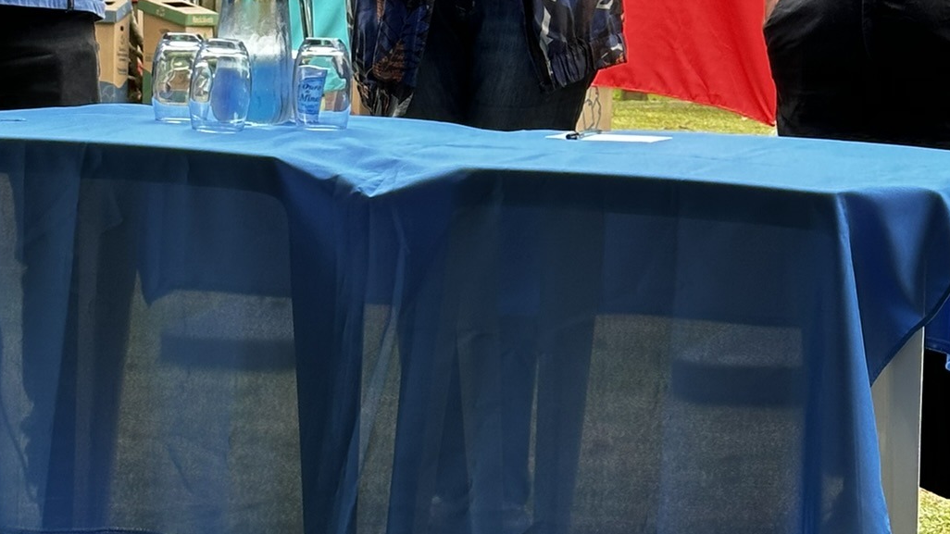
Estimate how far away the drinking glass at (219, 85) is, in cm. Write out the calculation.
Edge pixels: (219, 39), (219, 131)
Physical size ≈ 13.0 cm
Size in the image = 131 - 39 = 92 px
Focal length ≈ 2060 px
Distance from the camera = focal length · physical size / size in the image = 2060 · 13.0 / 92 = 291.1 cm
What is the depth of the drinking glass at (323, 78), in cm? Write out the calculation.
Edge pixels: (323, 38), (323, 129)
Physical size ≈ 13.3 cm
Size in the image = 129 - 38 = 91 px
Distance from the camera = focal length · physical size / size in the image = 2060 · 13.3 / 91 = 301.1 cm
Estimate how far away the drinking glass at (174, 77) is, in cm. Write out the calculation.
Edge pixels: (181, 32), (164, 122)
Physical size ≈ 13.5 cm
Size in the image = √((181 - 164)² + (122 - 32)²) = 92 px
Distance from the camera = focal length · physical size / size in the image = 2060 · 13.5 / 92 = 302.3 cm
